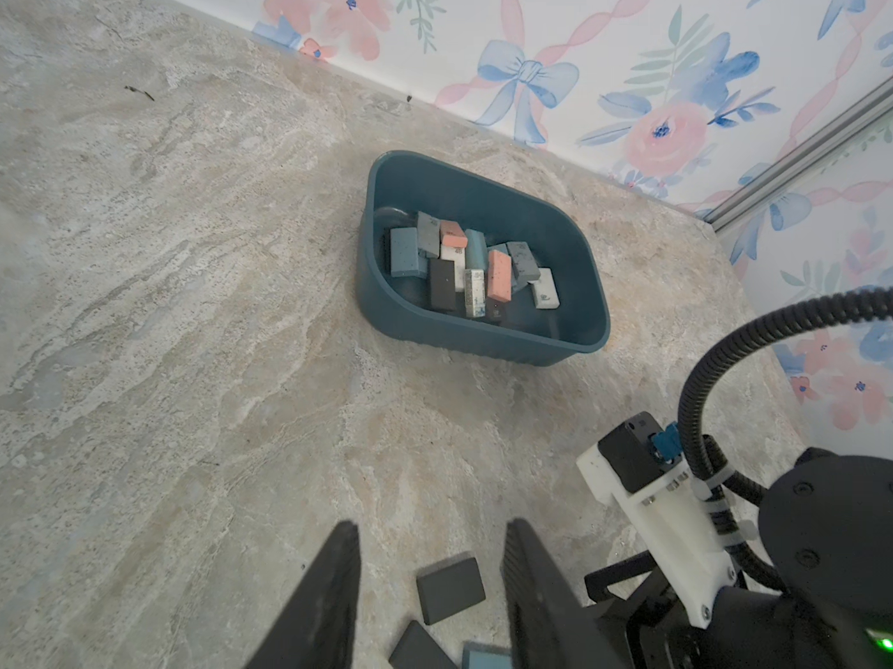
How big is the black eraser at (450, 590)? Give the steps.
Real span ≈ 4.5 cm
Endpoints: (420, 602), (481, 578)
Span in the image = √((481 − 420)² + (602 − 578)²) = 66 px
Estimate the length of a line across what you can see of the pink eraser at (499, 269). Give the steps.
Real span ≈ 4.7 cm
Endpoints: (499, 250), (499, 301)
Span in the image = 301 − 250 = 51 px
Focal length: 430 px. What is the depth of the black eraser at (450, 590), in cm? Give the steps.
Distance from the camera = focal length × real span / span in the image = 430 × 4.5 / 66 = 29.3 cm
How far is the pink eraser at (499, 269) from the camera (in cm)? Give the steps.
Distance from the camera = focal length × real span / span in the image = 430 × 4.7 / 51 = 39.6 cm
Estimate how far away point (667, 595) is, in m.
0.227
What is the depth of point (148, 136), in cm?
35.3
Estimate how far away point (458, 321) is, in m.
0.320
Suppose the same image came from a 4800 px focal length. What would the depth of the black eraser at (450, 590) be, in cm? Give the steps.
Distance from the camera = focal length × real span / span in the image = 4800 × 4.5 / 66 = 327.3 cm
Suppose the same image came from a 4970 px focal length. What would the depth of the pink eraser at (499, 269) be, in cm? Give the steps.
Distance from the camera = focal length × real span / span in the image = 4970 × 4.7 / 51 = 458.0 cm
